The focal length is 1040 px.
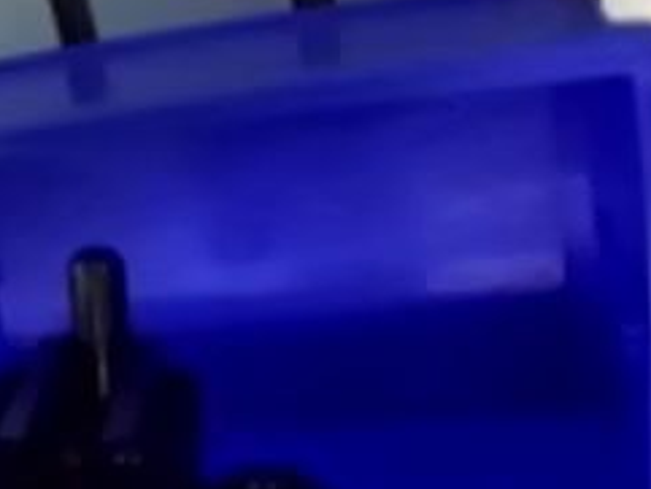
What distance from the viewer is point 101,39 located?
0.680 feet

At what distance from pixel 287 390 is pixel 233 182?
48 mm

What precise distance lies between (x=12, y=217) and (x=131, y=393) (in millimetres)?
83

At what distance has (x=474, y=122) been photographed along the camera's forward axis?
19.8cm

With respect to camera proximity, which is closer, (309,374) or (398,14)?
(398,14)

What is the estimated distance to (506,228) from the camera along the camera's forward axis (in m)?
0.205

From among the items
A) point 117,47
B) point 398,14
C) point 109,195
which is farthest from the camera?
point 109,195

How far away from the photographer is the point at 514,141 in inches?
7.80

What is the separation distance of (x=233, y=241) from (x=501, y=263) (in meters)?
0.055

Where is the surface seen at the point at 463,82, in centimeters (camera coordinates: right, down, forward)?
(1.7, -2.0, 12.8)

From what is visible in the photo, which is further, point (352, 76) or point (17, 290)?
point (17, 290)

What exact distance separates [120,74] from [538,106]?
0.265 feet

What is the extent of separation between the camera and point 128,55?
181 millimetres

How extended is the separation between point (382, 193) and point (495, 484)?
0.062 metres

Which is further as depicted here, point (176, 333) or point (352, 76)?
point (176, 333)

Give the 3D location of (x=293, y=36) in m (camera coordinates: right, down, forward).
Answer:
(-0.005, -0.034, 0.165)

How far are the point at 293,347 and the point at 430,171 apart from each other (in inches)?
1.94

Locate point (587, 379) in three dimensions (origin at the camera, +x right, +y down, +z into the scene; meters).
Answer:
(0.055, 0.028, 0.212)

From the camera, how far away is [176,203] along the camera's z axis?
214 millimetres

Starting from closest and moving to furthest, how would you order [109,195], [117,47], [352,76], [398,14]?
1. [352,76]
2. [398,14]
3. [117,47]
4. [109,195]

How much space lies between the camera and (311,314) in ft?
0.718

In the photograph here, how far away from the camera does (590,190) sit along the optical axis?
7.84 inches

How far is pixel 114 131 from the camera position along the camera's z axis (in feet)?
0.438
